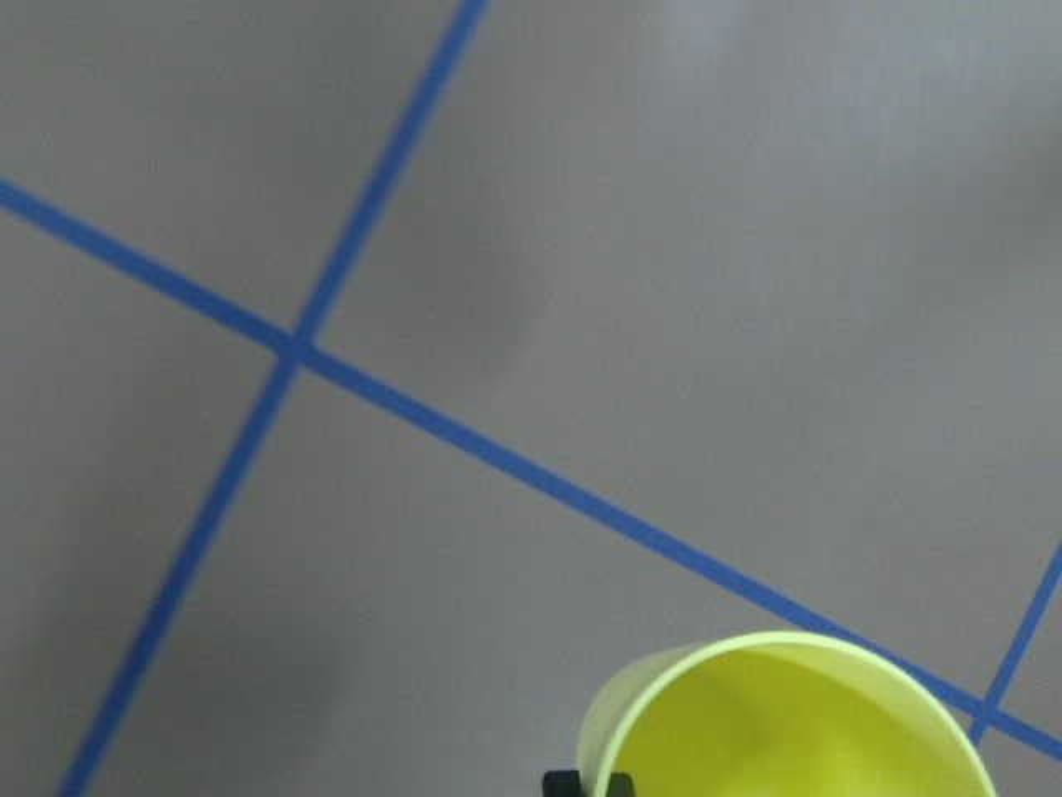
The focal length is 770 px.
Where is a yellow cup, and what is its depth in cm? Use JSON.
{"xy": [775, 713], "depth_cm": 20.8}
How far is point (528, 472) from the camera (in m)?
0.35
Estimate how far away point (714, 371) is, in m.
0.37
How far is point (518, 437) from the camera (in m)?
0.35
